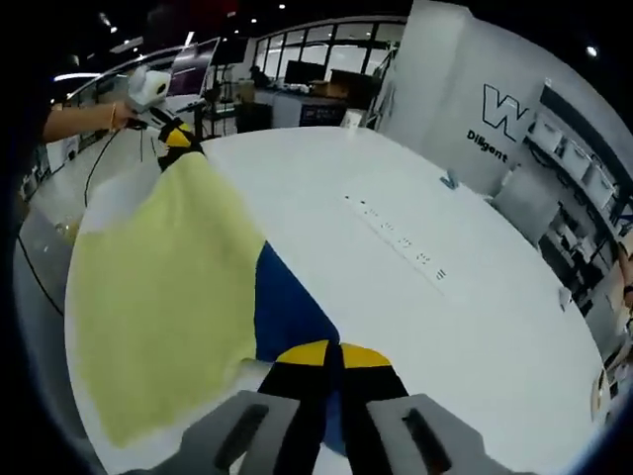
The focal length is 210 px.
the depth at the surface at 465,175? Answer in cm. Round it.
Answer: Maybe 195 cm.
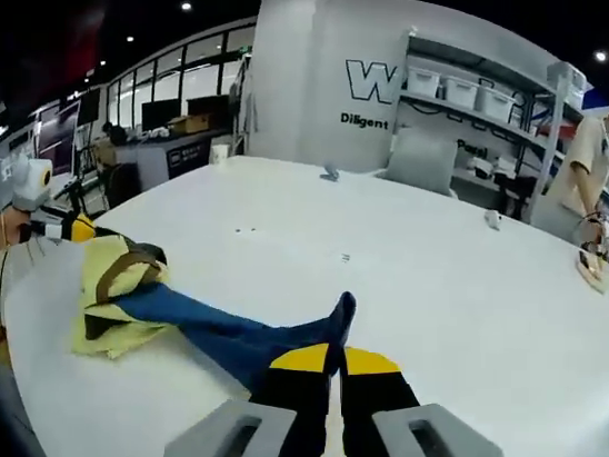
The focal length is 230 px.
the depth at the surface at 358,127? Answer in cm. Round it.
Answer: Maybe 237 cm.
